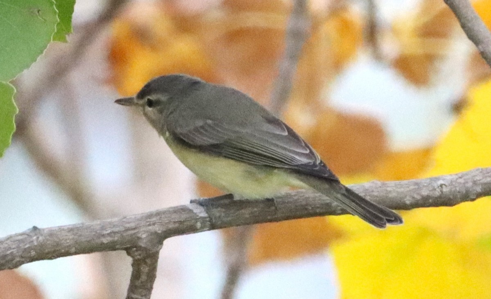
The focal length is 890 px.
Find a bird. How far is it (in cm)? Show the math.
Pixel: (242, 144)
Endpoints: (140, 91), (402, 223)
Size in pixels = √((402 − 140)² + (223 − 91)²) = 293 px
True size ≈ 11.2 cm
Distance from the camera = focal length × true size / size in pixels = 890 × 11.2 / 293 = 34.0 cm
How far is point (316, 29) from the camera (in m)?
0.405
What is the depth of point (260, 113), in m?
0.350
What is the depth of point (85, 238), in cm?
27.0
